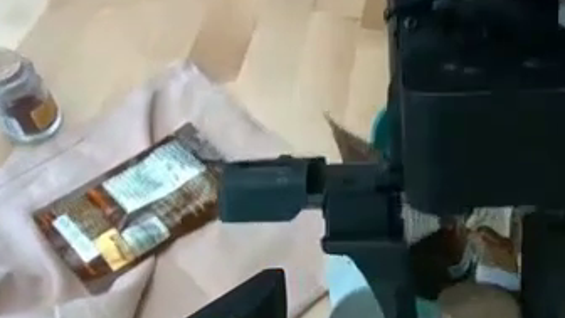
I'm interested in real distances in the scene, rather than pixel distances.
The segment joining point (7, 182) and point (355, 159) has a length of 25.9cm.
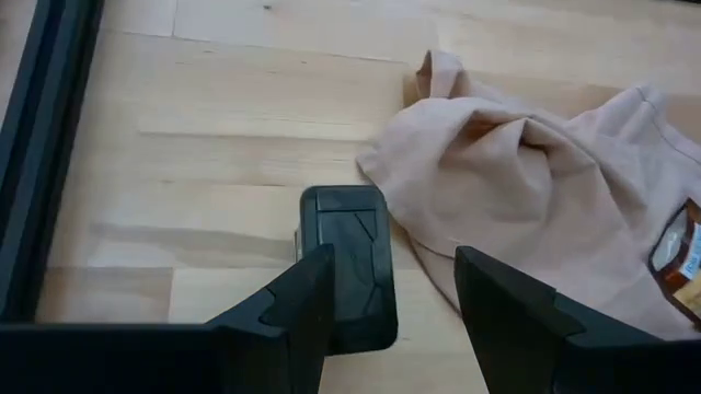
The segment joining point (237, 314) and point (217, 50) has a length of 21.3cm.
